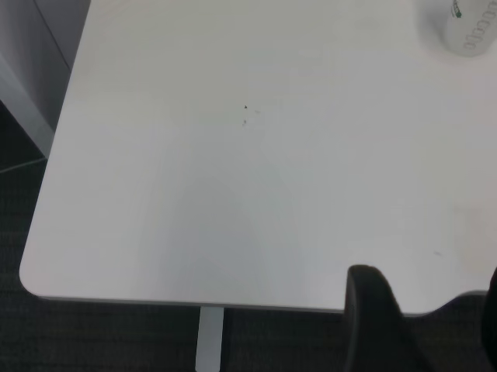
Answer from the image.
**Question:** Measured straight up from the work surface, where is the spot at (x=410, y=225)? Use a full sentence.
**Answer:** The spot at (x=410, y=225) is 0.0cm above the work surface.

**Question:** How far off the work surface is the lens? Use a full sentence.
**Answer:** The camera is 46.4cm above the work surface.

